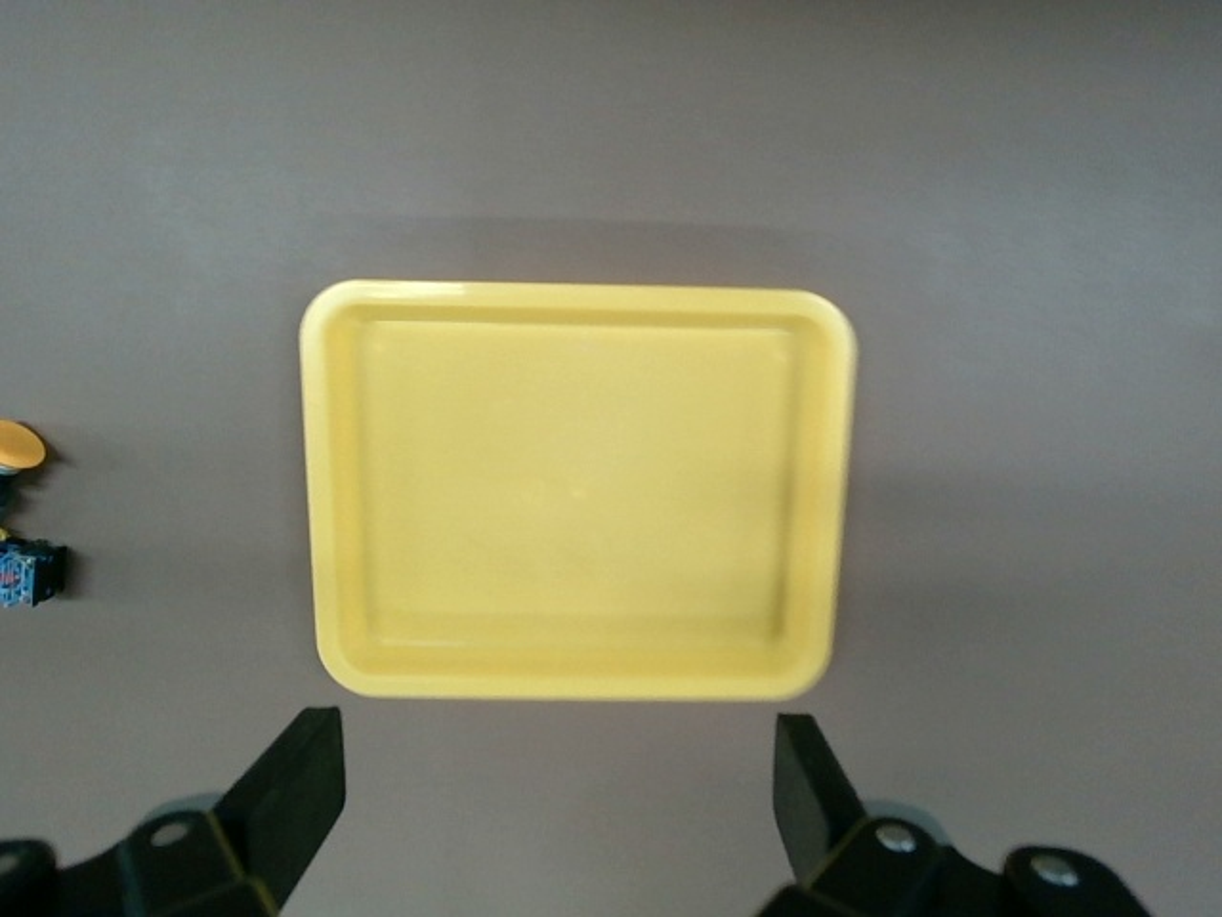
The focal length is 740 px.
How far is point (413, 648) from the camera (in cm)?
49.6
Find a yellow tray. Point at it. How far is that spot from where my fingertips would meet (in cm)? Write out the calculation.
Where the fingertips would meet: at (567, 730), depth: about 16.4 cm
Yellow tray: at (579, 486), depth: about 48.7 cm
Forward = object depth - fingertip depth = 48.7 - 16.4 = 32.3 cm
Right of the fingertips: about -1.3 cm
Down from the fingertips: about -4.4 cm
Straight-line distance = sqrt(forward^2 + right^2 + down^2) = sqrt(32.3^2 + (-1.3)^2 + (-4.4)^2) = 32.6 cm
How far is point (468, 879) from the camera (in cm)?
53.0
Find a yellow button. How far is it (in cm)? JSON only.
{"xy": [23, 449], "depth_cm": 45.8}
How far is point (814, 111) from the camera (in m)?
0.450
